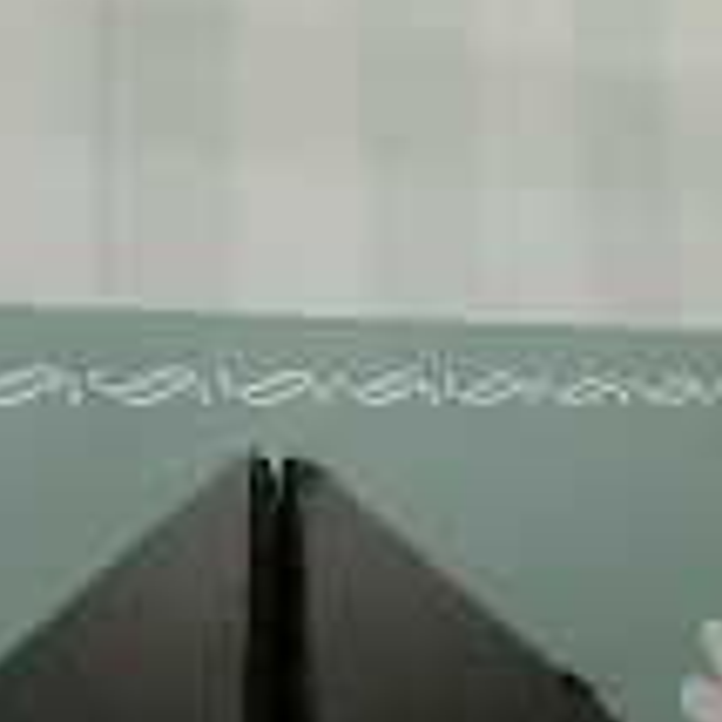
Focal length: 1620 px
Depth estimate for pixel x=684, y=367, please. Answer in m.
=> It's roughly 0.489m from the lens.
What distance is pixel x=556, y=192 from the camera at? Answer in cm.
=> 46.8cm, roughly.
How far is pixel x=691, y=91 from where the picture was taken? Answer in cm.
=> I'd say 50.4cm.
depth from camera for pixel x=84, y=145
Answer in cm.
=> I'd say 38.4cm.
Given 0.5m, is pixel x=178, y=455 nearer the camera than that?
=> yes
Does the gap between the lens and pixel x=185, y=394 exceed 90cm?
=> no
